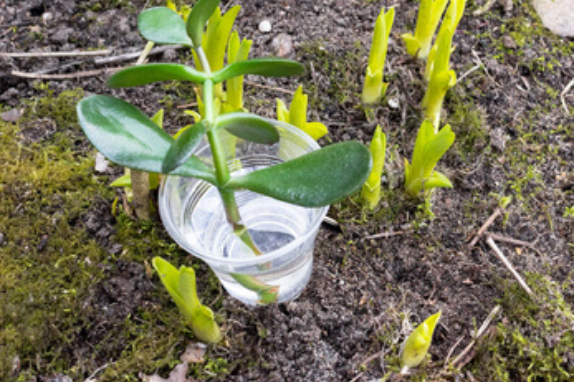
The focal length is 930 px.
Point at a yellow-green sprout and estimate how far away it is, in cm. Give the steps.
Pixel: (439, 78)
Edges: (434, 129), (447, 27)
Apparent span = sqrt((447 - 434)^2 + (129 - 27)^2) = 103 px
Actual span ≈ 5.5 cm
Distance from the camera = focal length * actual span / apparent span = 930 * 5.5 / 103 = 49.7 cm
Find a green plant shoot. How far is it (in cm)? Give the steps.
Pixel: (177, 152)
Edges: (114, 73), (343, 195)
Apparent span = sqrt((343 - 114)^2 + (195 - 73)^2) = 259 px
Actual span ≈ 10.6 cm
Distance from the camera = focal length * actual span / apparent span = 930 * 10.6 / 259 = 38.1 cm
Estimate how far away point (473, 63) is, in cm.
57.1
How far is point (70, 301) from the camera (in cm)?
44.5
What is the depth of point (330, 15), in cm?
57.8
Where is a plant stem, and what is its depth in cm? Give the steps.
Pixel: (222, 166)
Edges: (197, 50), (257, 255)
Apparent span = sqrt((257 - 197)^2 + (255 - 50)^2) = 214 px
Actual span ≈ 8.9 cm
Distance from the camera = focal length * actual span / apparent span = 930 * 8.9 / 214 = 38.7 cm
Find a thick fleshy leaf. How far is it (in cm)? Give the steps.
Pixel: (313, 176)
Edges: (227, 187), (371, 162)
Apparent span = sqrt((371 - 227)^2 + (187 - 162)^2) = 146 px
Actual span ≈ 5.9 cm
Distance from the camera = focal length * actual span / apparent span = 930 * 5.9 / 146 = 37.6 cm
